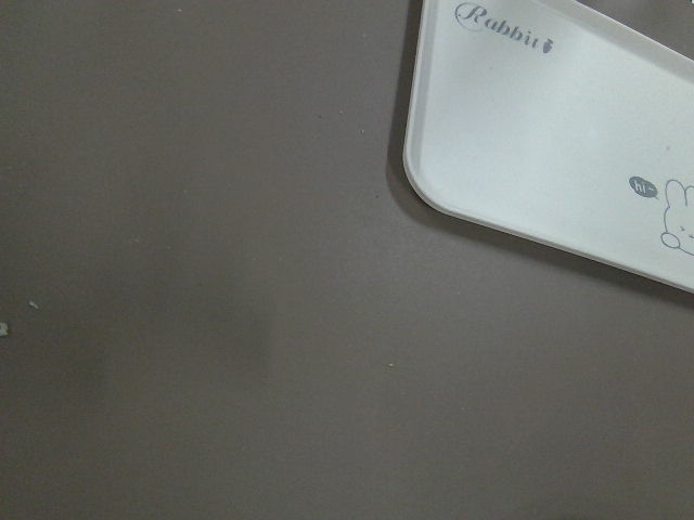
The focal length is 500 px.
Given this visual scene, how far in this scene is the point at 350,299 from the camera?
0.922 feet

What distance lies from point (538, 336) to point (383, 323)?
106 millimetres

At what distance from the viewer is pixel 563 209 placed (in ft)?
1.156

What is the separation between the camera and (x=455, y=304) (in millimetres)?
304

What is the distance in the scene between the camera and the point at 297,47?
31.8 centimetres

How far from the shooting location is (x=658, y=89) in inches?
17.09

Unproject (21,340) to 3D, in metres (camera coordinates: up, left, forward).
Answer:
(-0.034, 0.144, 0.222)

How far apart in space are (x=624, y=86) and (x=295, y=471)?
15.59 inches

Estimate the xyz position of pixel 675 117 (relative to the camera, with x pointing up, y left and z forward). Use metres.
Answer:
(0.125, -0.281, 0.430)

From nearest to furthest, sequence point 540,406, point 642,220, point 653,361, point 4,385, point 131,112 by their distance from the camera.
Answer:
point 4,385, point 131,112, point 540,406, point 653,361, point 642,220

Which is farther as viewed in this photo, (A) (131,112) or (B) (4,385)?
(A) (131,112)

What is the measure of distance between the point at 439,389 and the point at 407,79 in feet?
0.670

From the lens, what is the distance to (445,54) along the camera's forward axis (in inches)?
14.07

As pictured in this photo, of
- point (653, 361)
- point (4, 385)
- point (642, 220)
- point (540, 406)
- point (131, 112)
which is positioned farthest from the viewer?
point (642, 220)

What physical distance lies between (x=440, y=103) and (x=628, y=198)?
165 millimetres

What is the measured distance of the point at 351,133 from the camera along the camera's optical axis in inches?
12.33

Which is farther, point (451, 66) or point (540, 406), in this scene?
point (451, 66)

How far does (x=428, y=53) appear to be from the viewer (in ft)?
1.152

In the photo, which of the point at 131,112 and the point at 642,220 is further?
the point at 642,220

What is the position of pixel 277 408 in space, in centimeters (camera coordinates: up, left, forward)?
(-7.3, 3.5, 25.0)

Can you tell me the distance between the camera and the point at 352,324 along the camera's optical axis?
0.277 m

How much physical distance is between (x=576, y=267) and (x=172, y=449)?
27.5cm

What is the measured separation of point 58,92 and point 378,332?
0.210m
